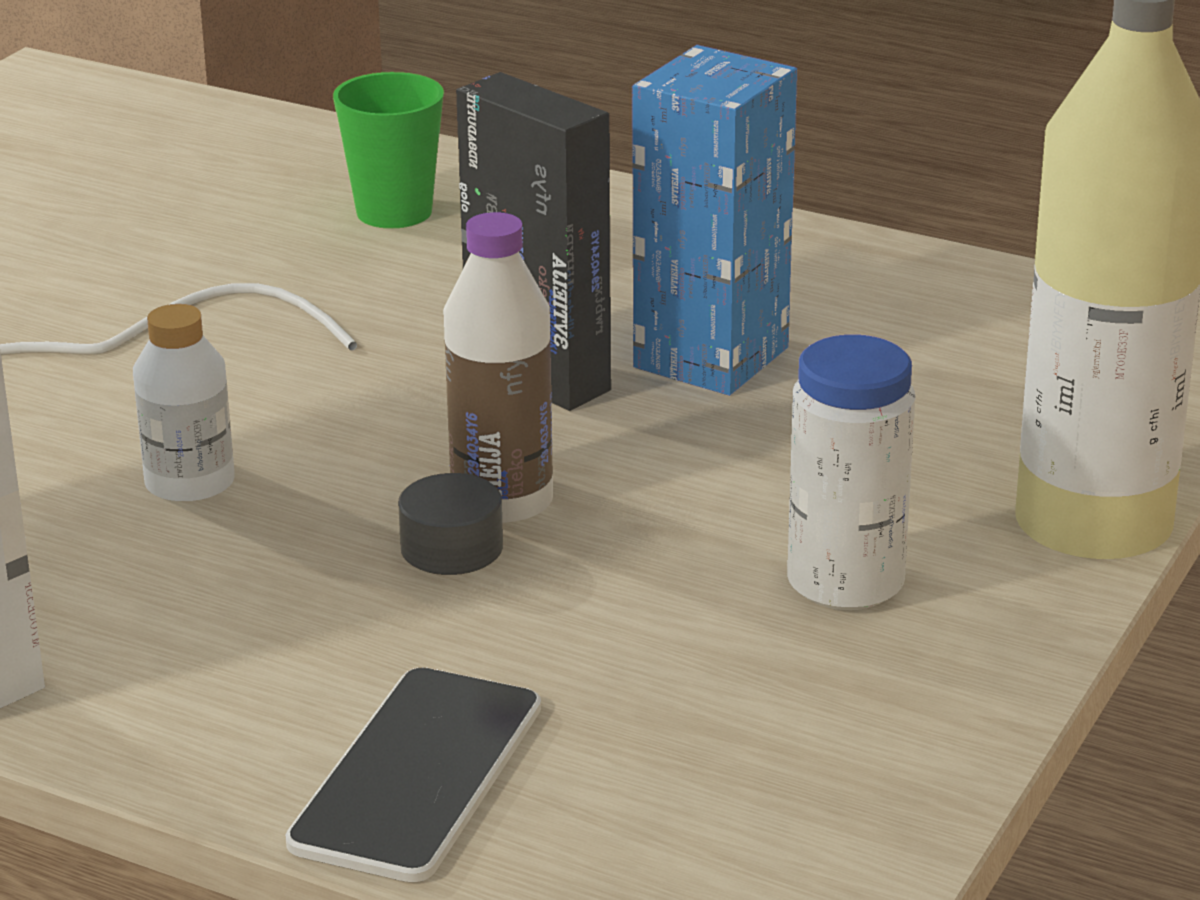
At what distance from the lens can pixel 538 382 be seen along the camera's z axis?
4.973 feet

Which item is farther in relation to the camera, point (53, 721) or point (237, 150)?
point (237, 150)

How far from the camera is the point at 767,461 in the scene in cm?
160.5

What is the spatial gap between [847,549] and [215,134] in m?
0.760

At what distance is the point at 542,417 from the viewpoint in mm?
1530

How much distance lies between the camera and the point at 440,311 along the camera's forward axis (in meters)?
1.772

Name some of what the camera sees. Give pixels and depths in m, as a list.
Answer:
- box (557, 206): 1.594 m

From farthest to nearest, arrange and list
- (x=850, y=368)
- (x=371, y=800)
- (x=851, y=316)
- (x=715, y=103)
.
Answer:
(x=851, y=316), (x=715, y=103), (x=850, y=368), (x=371, y=800)

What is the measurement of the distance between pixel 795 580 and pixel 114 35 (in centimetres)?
118.4

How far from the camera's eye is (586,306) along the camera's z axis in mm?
1633

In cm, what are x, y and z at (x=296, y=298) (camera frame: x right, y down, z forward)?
(-19.5, -9.7, 177.6)

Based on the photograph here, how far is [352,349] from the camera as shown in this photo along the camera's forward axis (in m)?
1.728

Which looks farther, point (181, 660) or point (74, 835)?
point (181, 660)

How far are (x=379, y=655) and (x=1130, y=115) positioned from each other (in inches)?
18.64

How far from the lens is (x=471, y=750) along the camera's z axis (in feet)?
4.430

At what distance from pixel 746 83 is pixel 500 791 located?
1.596 feet

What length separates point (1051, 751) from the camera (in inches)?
53.59

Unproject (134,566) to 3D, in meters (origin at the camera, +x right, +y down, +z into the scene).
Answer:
(-0.255, 0.064, 1.512)
